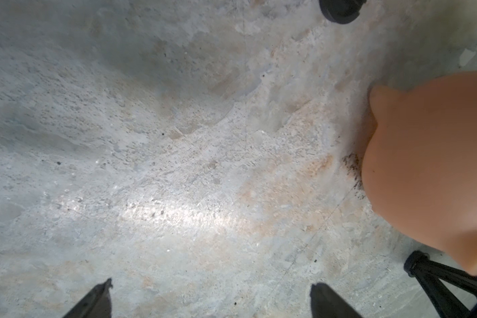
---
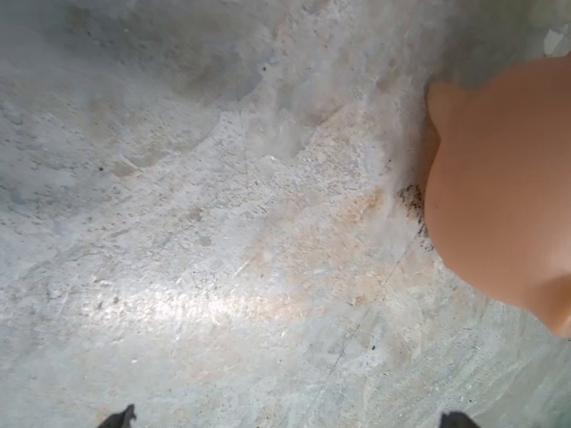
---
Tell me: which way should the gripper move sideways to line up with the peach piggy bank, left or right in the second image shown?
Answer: Right
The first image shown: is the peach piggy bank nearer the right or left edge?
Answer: Right
